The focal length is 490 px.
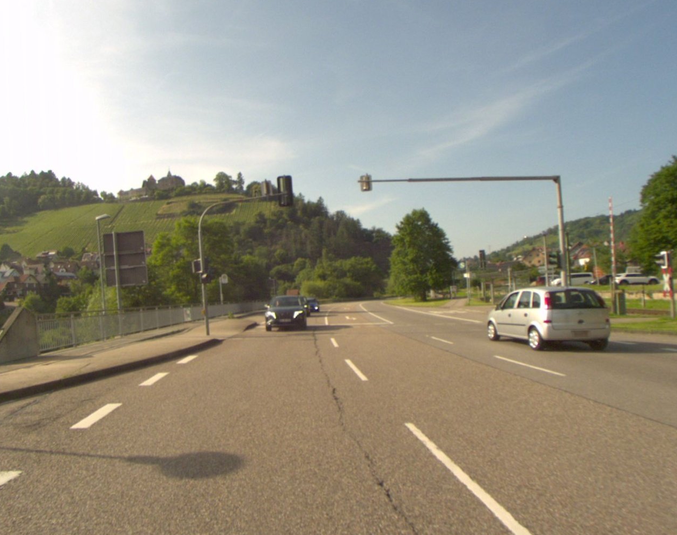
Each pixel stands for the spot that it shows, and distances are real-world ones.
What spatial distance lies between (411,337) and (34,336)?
37.6ft

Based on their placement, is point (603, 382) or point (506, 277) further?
point (506, 277)

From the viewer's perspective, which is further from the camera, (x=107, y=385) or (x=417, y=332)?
(x=417, y=332)

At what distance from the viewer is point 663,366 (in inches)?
398

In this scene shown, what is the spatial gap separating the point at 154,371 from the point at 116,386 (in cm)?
195

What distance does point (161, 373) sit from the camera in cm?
1060

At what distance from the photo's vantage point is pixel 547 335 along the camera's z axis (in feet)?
41.2

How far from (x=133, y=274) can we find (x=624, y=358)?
1748 centimetres

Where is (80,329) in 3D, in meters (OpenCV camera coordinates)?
(-8.97, 2.09, 15.55)

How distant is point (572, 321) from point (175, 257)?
128 ft

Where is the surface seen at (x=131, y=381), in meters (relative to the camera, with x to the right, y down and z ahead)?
(-4.44, 2.40, 9.66)

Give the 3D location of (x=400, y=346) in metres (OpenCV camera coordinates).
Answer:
(1.58, 2.21, 13.80)

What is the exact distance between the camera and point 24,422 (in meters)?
6.38

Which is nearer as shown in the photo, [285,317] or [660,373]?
[660,373]

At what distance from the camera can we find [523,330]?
44.8 feet

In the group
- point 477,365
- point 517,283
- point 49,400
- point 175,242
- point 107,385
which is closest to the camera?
point 49,400

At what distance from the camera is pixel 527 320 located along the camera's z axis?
43.9 feet

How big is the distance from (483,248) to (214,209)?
159 feet

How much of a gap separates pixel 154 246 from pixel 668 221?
245 feet

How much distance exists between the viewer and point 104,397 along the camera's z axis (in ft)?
26.2

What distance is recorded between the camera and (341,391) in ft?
25.5

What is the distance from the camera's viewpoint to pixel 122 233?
66.1 ft

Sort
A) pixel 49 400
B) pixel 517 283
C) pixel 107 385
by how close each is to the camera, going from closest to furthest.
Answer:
pixel 49 400
pixel 107 385
pixel 517 283
